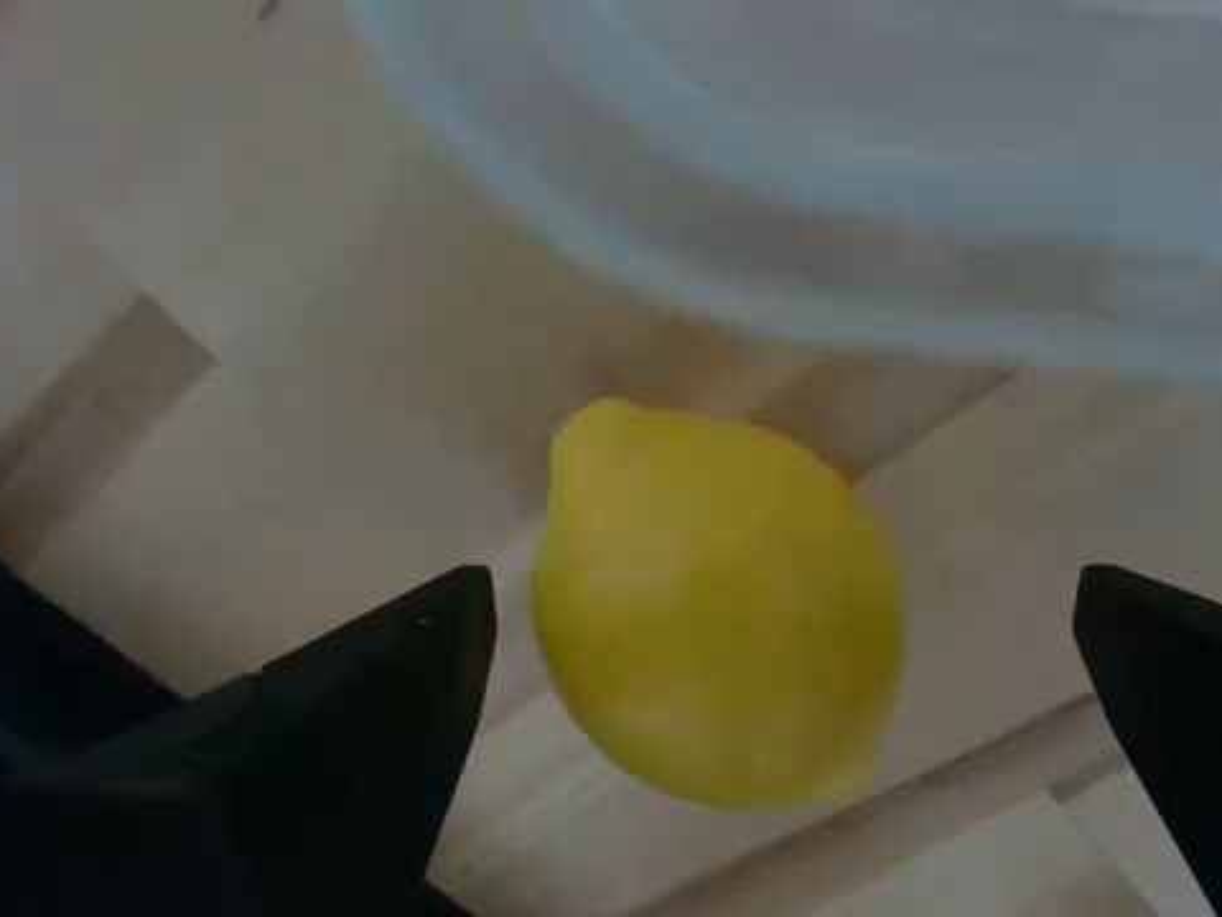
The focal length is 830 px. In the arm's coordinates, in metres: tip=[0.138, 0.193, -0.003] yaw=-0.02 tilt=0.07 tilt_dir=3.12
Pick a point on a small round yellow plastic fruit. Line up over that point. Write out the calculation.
Small round yellow plastic fruit: pixel (719, 607)
Going straight down, the gripper lands at: (792, 610)
Error right in the picture: about -0.009 m
Error up in the picture: about 0.005 m
Picture right, in the arm's axes = (cos(yaw), sin(yaw)) = (cos(-0.02), sin(-0.02)) = (1.000, -0.020)
Picture up, in the arm's axes = (-sin(yaw), cos(yaw)) = (0.020, 1.000)
Move = error right * picture right + error up * picture up = -0.009 * (1.000, -0.020) + 0.005 * (0.020, 1.000) = (-0.009, 0.005) m
New position = tip + move = (0.138, 0.193) + (-0.009, 0.005) = (0.129, 0.198) m
Distance to move = sqrt((-0.009)^2 + 0.005^2) = 0.010 m
Lined up to begin with (within 0.02 m)? 0.010 < 0.02, so yes
